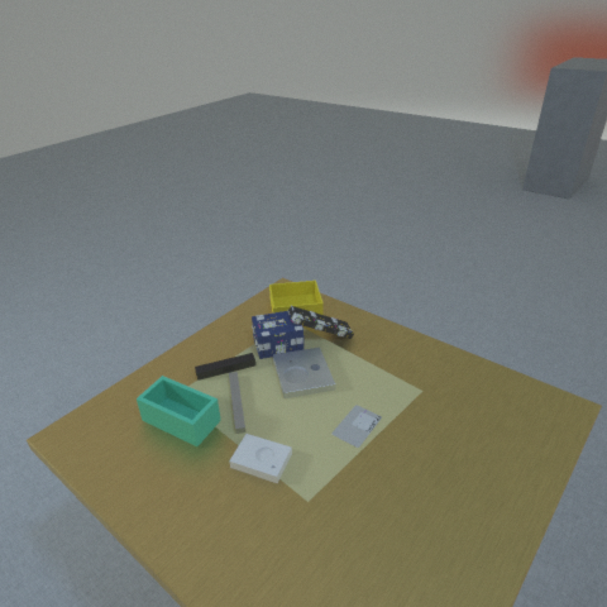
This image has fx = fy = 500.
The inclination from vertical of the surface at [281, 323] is 90 deg.
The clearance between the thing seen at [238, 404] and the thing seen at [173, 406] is 2.4 cm.
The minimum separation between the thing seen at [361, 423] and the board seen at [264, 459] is 8.1 cm.
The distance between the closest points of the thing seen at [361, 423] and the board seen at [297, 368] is 5.4 cm.
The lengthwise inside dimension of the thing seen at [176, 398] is 11.3 cm.
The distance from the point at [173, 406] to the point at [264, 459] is 21.8 cm.
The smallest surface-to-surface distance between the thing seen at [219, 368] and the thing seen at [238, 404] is 1.5 cm.
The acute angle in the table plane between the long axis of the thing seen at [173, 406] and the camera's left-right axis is 28 deg.
